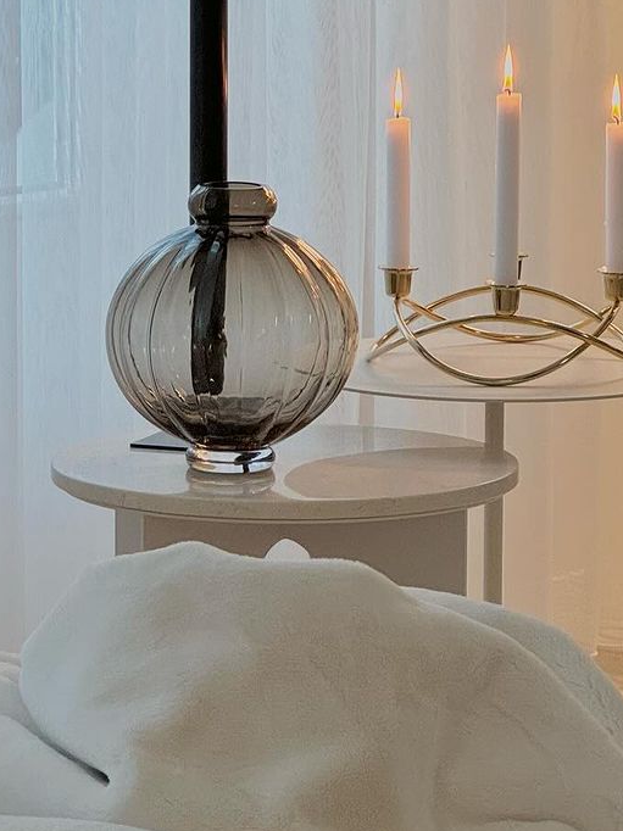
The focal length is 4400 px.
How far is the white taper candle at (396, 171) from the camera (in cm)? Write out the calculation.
Endpoints: (394, 72), (397, 271)
Actual size ≈ 18.5 cm
Size in the image = √((397 − 394)² + (271 − 72)²) = 199 px
Depth = focal length × actual size ÷ size in the image = 4400 × 18.5 ÷ 199 = 409.0 cm
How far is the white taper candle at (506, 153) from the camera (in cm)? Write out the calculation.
Endpoints: (508, 48), (506, 286)
Actual size ≈ 21.8 cm
Size in the image = √((508 − 506)² + (286 − 48)²) = 238 px
Depth = focal length × actual size ÷ size in the image = 4400 × 21.8 ÷ 238 = 403.0 cm
